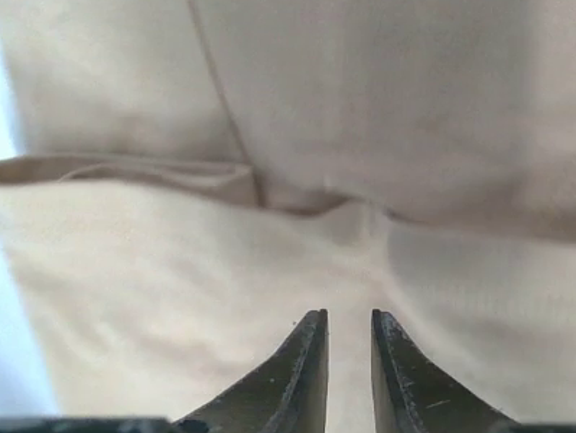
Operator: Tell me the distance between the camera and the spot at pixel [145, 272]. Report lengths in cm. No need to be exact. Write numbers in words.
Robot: twenty-one centimetres
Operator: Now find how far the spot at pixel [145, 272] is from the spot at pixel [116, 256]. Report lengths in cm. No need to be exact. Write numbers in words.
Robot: one centimetre
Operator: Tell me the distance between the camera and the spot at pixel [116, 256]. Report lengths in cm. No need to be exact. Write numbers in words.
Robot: twenty-one centimetres
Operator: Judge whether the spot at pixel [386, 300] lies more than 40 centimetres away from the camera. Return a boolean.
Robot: false
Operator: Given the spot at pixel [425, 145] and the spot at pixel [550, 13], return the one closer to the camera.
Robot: the spot at pixel [550, 13]
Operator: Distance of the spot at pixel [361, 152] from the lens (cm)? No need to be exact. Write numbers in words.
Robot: seventeen centimetres
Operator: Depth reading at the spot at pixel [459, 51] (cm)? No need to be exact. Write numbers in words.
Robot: fifteen centimetres
